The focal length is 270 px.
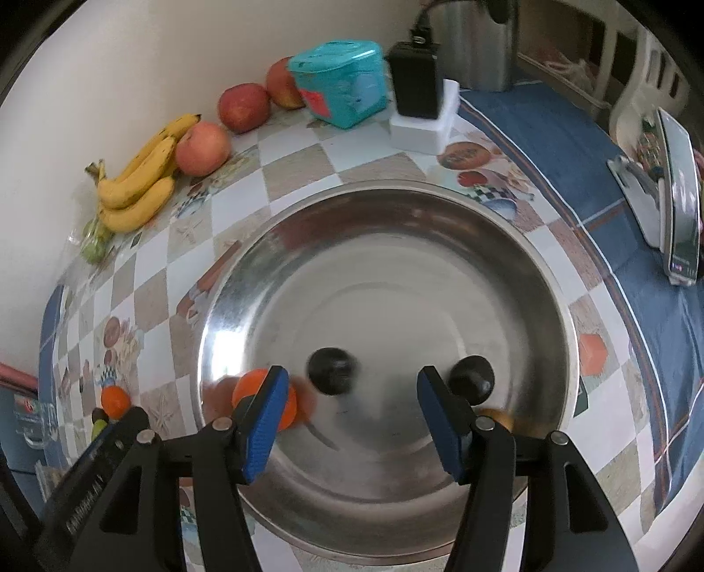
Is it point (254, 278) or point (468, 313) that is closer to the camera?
point (468, 313)

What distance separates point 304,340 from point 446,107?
0.790 ft

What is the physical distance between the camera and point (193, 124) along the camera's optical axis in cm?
26.7

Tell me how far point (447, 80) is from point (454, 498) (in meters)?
0.376

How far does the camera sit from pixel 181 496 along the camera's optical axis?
6.26 inches

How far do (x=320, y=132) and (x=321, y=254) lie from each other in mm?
166

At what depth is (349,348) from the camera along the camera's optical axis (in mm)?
173

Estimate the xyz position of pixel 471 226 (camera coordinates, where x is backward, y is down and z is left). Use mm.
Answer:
(-155, -48, -76)

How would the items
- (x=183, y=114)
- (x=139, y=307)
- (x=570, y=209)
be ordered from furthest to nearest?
1. (x=183, y=114)
2. (x=139, y=307)
3. (x=570, y=209)

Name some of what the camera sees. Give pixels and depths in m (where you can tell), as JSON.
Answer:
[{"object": "stand", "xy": [639, 203]}, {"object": "teal box", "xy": [338, 84], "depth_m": 0.194}, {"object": "bowl", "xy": [395, 189], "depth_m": 0.166}, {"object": "white block", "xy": [419, 135], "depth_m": 0.198}, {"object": "brown fruit", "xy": [497, 417]}, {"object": "dark fruit", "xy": [333, 369], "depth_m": 0.149}]

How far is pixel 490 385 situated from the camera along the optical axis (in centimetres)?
12.7

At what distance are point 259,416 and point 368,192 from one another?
0.493ft

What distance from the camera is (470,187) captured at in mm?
191

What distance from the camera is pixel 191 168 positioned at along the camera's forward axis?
0.258 meters

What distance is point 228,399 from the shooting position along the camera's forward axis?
166 mm

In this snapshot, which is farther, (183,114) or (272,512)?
(183,114)

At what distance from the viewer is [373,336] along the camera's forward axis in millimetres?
172

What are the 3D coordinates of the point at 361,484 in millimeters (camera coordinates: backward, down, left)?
(-142, 114, -7)
